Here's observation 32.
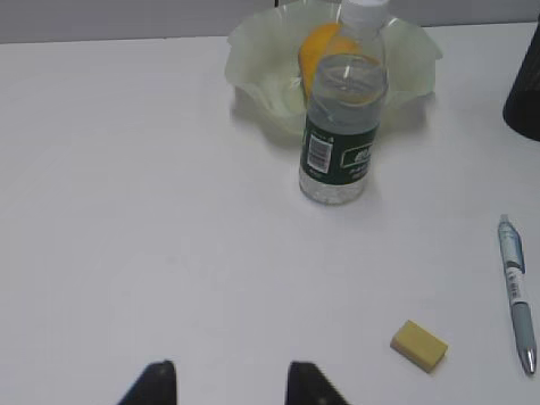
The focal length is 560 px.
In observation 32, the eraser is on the right.
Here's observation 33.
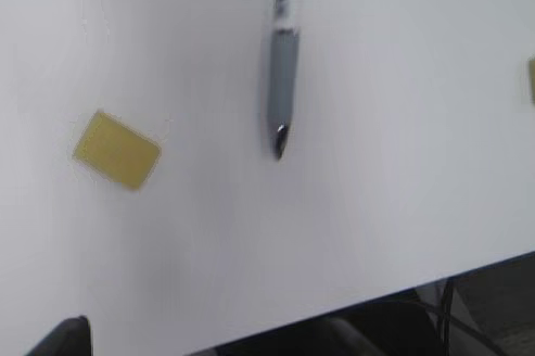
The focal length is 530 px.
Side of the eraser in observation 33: left.
